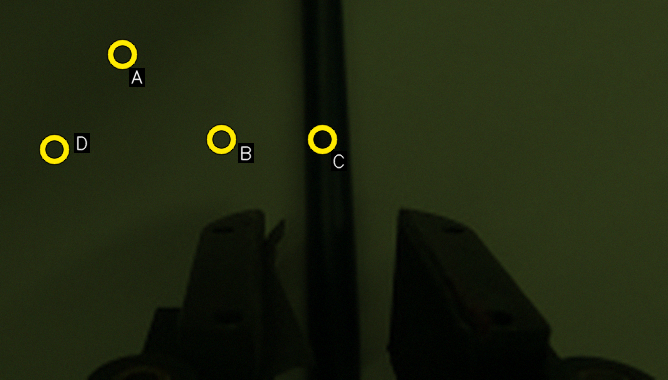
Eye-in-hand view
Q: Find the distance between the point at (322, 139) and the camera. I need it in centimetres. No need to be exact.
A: 11
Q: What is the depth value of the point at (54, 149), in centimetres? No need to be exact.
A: 11
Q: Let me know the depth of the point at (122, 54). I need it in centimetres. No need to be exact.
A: 11
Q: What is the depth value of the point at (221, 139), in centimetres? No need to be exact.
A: 11
